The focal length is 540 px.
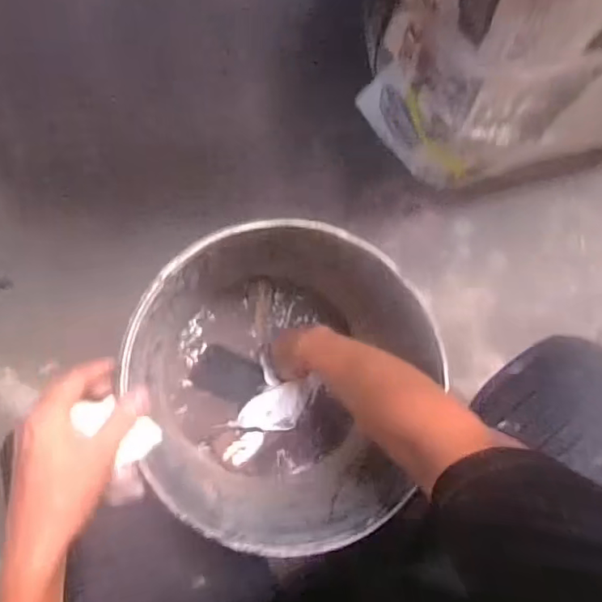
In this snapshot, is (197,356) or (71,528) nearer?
(71,528)

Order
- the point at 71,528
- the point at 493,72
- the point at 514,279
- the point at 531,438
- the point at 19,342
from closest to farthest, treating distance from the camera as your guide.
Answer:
the point at 71,528
the point at 493,72
the point at 531,438
the point at 19,342
the point at 514,279

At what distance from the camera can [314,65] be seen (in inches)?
34.90

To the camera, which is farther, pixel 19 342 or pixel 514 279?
pixel 514 279

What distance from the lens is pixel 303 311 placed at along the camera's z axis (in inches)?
29.17

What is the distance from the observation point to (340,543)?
48.0cm

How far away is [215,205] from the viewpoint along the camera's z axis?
3.027 feet

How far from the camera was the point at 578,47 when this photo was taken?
1.564 ft

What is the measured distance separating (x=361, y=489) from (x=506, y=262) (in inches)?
19.87

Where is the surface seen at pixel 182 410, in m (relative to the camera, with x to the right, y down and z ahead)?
(-0.150, 0.139, 0.682)

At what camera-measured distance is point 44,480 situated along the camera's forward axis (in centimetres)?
38.9

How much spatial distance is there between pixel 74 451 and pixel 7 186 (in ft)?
2.01

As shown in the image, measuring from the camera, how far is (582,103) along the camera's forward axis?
57.8 centimetres

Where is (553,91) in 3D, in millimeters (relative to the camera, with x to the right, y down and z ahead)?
(254, -210, 541)

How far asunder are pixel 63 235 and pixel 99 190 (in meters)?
0.09

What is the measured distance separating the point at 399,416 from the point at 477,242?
0.52 meters

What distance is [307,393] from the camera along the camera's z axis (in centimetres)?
73.0

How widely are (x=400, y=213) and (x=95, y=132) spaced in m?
0.51

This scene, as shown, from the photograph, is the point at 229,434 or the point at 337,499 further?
the point at 229,434

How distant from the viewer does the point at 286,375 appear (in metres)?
0.69

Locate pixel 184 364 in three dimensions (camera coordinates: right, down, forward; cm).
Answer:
(-14.9, 8.1, 68.5)

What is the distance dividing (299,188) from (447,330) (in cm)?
34.6

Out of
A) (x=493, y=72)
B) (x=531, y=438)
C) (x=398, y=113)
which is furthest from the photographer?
(x=398, y=113)
